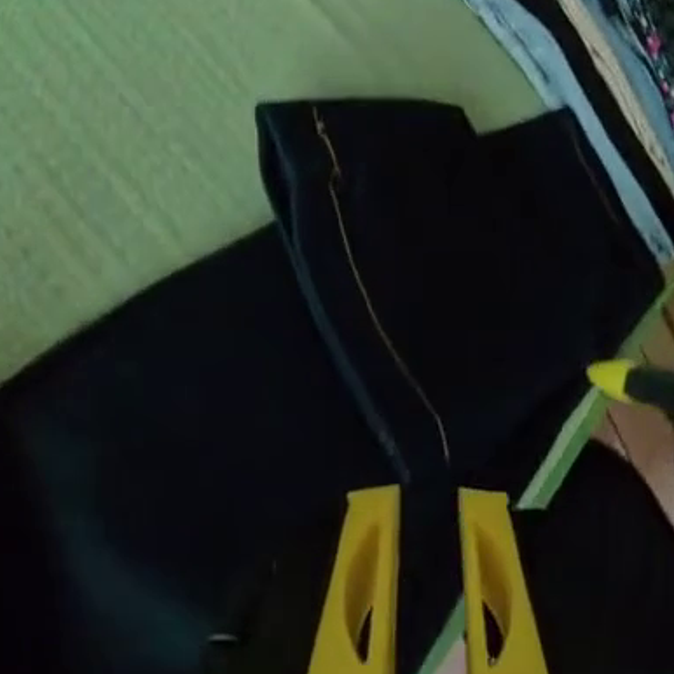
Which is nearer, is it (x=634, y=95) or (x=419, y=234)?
(x=419, y=234)

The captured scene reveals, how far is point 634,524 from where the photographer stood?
0.377m

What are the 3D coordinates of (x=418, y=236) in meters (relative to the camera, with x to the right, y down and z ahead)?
(0.057, -0.075, 0.365)

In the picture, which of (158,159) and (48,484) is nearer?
(48,484)

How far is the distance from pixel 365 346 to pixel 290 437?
2.95 inches

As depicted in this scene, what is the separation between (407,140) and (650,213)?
1.387 ft

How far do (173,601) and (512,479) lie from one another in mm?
266

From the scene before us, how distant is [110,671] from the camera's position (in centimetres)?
21.4

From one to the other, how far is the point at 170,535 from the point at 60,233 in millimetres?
189

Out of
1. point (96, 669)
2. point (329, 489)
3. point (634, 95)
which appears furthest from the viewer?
point (634, 95)

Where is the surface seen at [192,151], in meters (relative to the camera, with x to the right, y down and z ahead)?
(-0.099, -0.130, 0.335)

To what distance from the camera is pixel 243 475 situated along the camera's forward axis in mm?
277

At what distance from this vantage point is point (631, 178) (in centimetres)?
59.5

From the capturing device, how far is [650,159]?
586 mm

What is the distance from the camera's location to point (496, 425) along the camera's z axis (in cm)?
36.3

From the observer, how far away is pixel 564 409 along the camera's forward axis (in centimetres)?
41.6

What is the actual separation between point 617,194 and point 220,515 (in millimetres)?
616

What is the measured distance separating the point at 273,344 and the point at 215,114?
7.12 inches

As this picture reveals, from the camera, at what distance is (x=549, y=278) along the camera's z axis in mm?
457

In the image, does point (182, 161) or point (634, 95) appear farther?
point (634, 95)

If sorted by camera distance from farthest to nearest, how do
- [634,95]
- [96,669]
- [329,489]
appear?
1. [634,95]
2. [329,489]
3. [96,669]

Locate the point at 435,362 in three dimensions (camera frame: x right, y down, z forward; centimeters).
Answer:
(6.9, 1.6, 34.7)

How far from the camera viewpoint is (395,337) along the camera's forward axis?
0.334 meters
